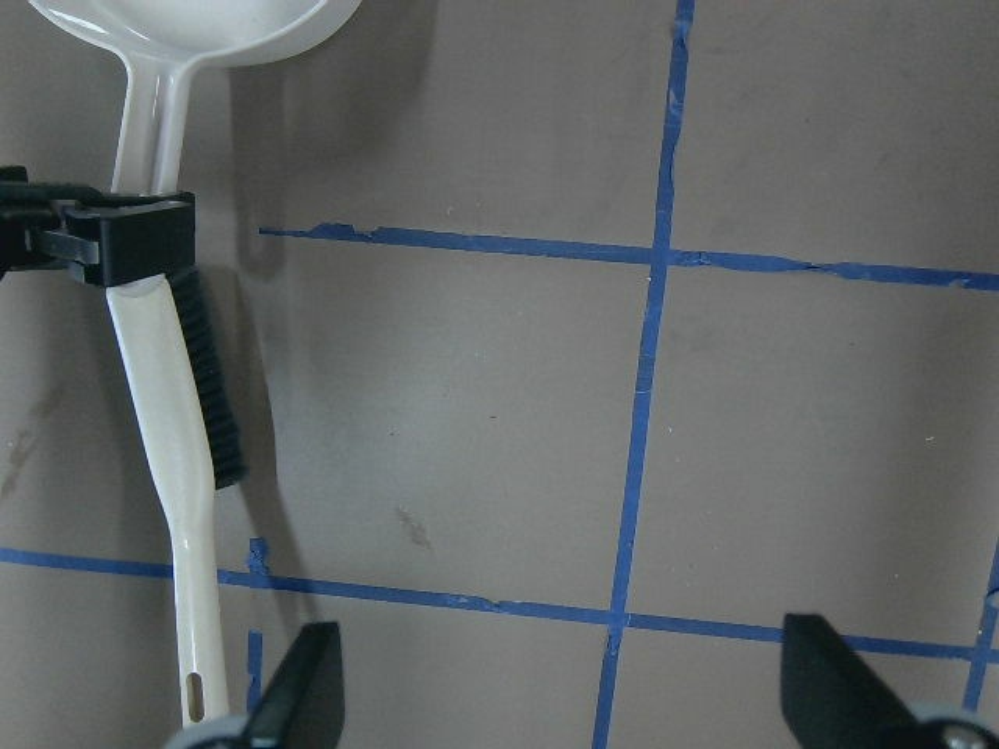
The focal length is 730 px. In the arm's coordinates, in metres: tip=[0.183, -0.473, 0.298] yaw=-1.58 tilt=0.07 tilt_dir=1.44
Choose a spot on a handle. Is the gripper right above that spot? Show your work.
Handle: at (144, 312)
Going straight down, the gripper lands at: (555, 416)
Error right in the picture ≈ -0.230 m
Error up in the picture ≈ 0.071 m
Picture right, in the arm's axes = (cos(yaw), sin(yaw)) = (cos(-1.58), sin(-1.58)) = (-0.009, -1.000)
Picture up, in the arm's axes = (-sin(yaw), cos(yaw)) = (1.000, -0.009)
Move = error right · picture right + error up · picture up = -0.230 · (-0.009, -1.000) + 0.071 · (1.000, -0.009) = (0.073, 0.229) m
Goal = tip + move = (0.183, -0.473) + (0.073, 0.229) = (0.256, -0.244) m
Distance to move = √(0.073² + 0.229²) = 0.240 m
Lined up (within 0.02 m)? 0.240 ≥ 0.02, so no
